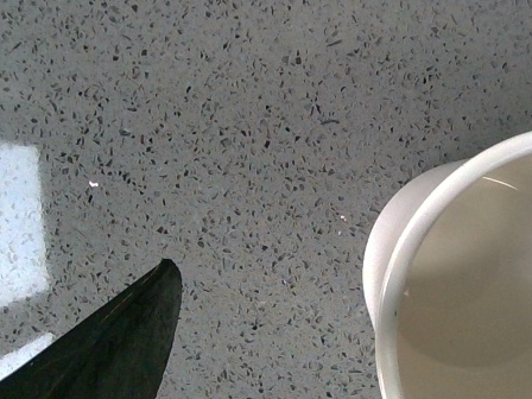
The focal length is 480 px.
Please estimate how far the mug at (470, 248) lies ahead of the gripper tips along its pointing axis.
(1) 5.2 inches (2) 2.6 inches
2
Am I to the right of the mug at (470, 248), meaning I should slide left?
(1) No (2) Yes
1
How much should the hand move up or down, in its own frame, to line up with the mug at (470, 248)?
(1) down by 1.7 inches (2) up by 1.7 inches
1
